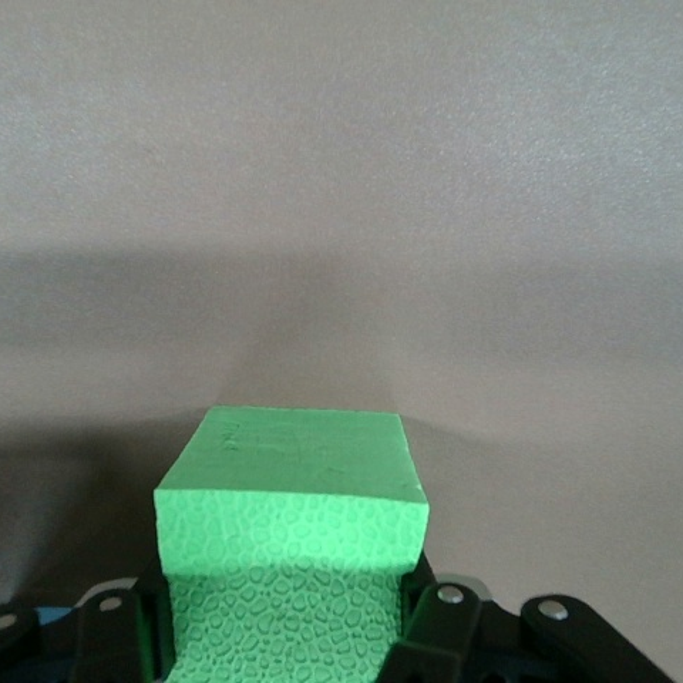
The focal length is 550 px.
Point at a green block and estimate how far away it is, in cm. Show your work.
Pixel: (293, 511)
Endpoints: (158, 544), (421, 544)
Span in the image = 421 - 158 = 263 px
True span ~ 5.8 cm
Distance = focal length * true span / span in the image = 550 * 5.8 / 263 = 12.1 cm
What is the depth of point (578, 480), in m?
0.178
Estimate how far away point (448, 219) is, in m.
0.160
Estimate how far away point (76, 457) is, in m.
0.179
